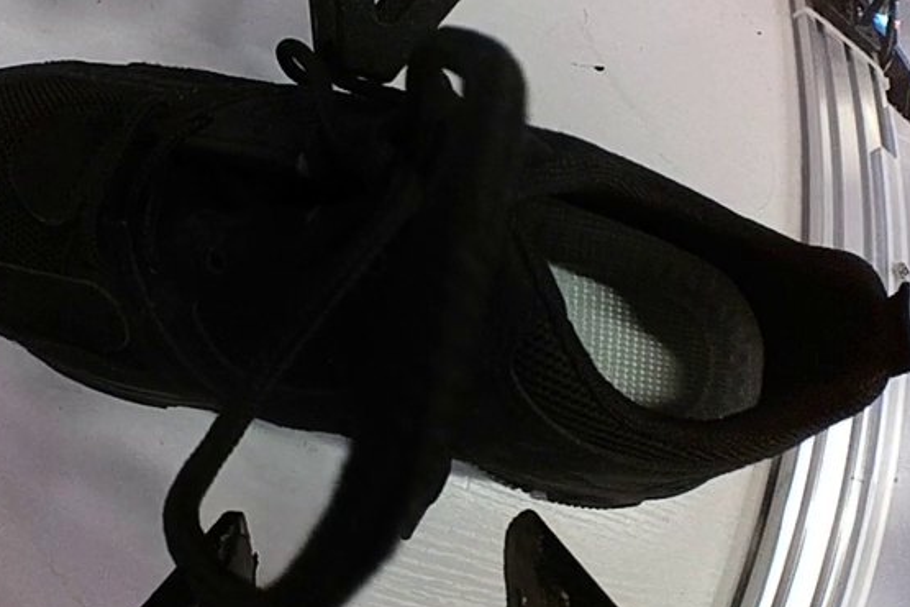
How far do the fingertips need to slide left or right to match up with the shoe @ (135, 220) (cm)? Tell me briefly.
About 5.2 centimetres left.
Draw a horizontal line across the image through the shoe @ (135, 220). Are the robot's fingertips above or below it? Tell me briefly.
The robot's fingertips appear below the shoe @ (135, 220) in the image.
